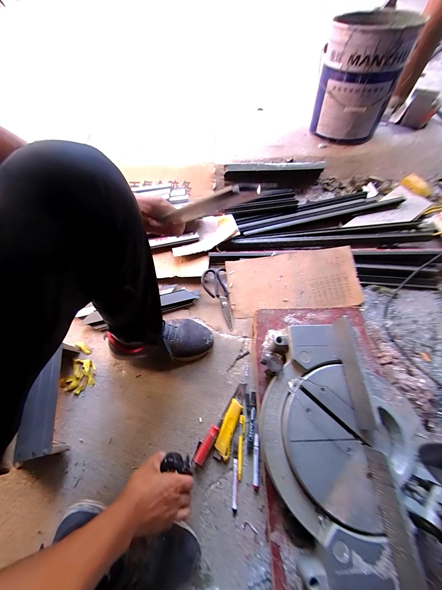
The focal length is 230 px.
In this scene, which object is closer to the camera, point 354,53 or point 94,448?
point 94,448

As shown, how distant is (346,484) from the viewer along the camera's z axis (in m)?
0.42

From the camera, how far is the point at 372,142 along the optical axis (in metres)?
0.92

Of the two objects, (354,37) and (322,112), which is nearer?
(354,37)

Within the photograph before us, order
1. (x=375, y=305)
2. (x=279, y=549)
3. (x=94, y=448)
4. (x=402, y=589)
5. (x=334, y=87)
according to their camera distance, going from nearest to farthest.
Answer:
(x=402, y=589)
(x=279, y=549)
(x=94, y=448)
(x=375, y=305)
(x=334, y=87)

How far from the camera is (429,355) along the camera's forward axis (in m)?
0.61

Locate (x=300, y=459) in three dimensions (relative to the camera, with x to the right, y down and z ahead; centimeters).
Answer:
(15.4, 32.1, 44.1)

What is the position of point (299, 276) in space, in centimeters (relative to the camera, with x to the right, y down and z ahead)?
(24.6, -5.9, 70.8)

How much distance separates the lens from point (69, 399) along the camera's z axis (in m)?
0.60

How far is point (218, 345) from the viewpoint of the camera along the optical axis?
648 millimetres

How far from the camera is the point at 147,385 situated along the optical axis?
23.89 inches

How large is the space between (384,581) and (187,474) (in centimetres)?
35.7

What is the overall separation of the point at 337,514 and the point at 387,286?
1.969 feet

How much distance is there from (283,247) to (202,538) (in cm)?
76.9

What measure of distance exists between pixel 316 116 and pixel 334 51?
208 mm

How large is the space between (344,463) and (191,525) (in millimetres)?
346

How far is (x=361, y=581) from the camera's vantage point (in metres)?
0.37

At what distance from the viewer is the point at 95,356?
64.4cm

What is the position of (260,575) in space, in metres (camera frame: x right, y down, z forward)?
(0.079, 0.554, 0.449)

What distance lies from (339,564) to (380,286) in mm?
653

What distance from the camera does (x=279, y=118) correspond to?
3.818 feet

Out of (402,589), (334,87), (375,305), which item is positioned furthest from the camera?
(334,87)

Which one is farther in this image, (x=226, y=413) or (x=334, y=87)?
(x=334, y=87)
